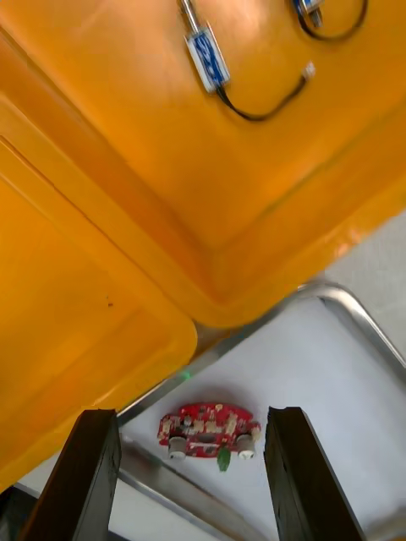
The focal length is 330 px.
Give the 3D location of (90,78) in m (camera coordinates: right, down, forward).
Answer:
(-0.061, -0.106, 0.190)

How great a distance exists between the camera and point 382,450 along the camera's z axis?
1.114 feet

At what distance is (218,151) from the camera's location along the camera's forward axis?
211 millimetres

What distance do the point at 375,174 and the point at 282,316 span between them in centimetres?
12.9

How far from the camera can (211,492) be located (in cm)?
35.5

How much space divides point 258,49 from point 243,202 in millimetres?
90

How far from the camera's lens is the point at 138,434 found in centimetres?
31.0

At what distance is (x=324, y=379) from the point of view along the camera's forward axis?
294 mm

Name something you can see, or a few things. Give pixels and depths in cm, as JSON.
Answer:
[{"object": "circuit board", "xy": [207, 428], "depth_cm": 29.4}]

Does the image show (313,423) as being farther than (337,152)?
Yes

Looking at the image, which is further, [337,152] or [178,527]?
[178,527]

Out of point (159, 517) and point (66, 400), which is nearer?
point (66, 400)

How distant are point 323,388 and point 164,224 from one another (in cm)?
21.7

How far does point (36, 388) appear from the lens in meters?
0.28

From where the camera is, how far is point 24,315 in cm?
25.3

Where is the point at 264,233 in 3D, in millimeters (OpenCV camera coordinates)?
(45, -18, 214)

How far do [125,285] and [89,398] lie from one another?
0.313 feet

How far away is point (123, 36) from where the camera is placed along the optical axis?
0.600 ft
